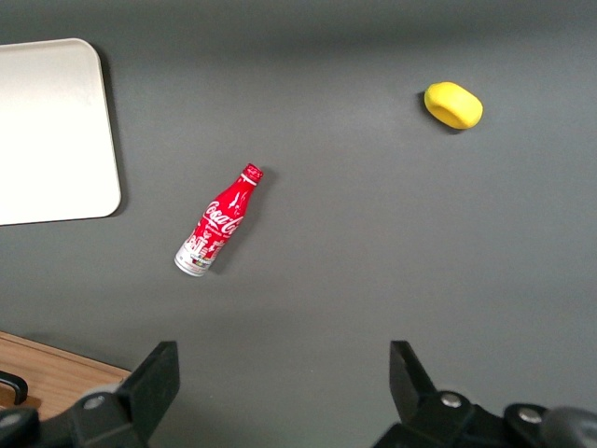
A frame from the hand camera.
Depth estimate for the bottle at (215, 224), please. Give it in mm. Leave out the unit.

517

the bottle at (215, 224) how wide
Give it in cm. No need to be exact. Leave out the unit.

5

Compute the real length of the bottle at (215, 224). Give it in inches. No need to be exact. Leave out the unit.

7

